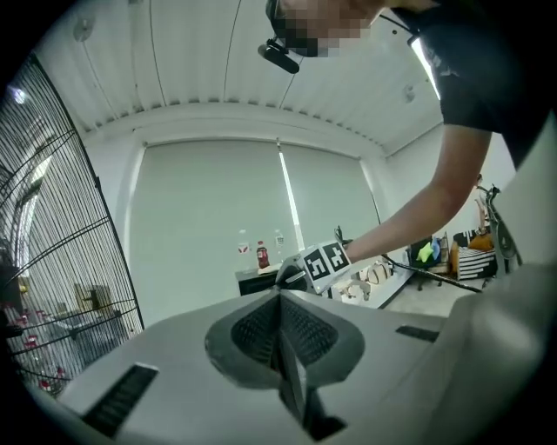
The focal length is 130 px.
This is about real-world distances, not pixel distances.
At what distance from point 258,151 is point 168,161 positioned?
3.567 feet

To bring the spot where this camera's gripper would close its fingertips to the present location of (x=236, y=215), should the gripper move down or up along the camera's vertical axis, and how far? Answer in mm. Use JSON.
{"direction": "up", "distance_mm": 158}

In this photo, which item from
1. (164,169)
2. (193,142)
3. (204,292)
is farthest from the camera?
(193,142)

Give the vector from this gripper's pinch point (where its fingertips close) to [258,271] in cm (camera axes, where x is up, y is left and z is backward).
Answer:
(-16.1, 8.4, -48.0)

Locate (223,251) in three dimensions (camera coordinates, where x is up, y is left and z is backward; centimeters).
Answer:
(-24.2, 48.1, -116.1)

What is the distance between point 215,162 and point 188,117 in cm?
67.5

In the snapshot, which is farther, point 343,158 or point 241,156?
point 343,158

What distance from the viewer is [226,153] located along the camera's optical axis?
141.3 cm

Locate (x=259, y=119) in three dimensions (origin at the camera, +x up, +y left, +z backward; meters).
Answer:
(1.392, 0.202, -1.444)

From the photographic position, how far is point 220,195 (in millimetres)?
1277

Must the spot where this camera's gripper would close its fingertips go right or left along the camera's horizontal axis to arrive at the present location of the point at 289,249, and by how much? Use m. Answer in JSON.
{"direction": "right", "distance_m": 0.140}

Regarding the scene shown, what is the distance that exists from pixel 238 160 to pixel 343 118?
2.047 m

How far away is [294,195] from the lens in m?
1.557

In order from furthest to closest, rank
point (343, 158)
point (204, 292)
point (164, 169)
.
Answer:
point (343, 158)
point (164, 169)
point (204, 292)

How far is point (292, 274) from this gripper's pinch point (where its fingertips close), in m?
0.261

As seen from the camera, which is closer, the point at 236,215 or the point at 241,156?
the point at 236,215

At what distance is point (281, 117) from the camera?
5.029ft

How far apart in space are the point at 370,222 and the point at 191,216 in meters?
2.538

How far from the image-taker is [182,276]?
0.988 m

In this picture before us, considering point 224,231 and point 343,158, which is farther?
point 343,158

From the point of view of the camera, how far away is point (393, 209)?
6.542ft

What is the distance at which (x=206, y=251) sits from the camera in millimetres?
1113

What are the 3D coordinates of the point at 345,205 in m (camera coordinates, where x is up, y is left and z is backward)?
(0.299, -1.038, -1.817)

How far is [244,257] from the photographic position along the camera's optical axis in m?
0.665

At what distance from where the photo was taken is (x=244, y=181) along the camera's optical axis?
4.581 feet

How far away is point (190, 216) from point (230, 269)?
633 mm

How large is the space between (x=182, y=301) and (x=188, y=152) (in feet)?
5.182
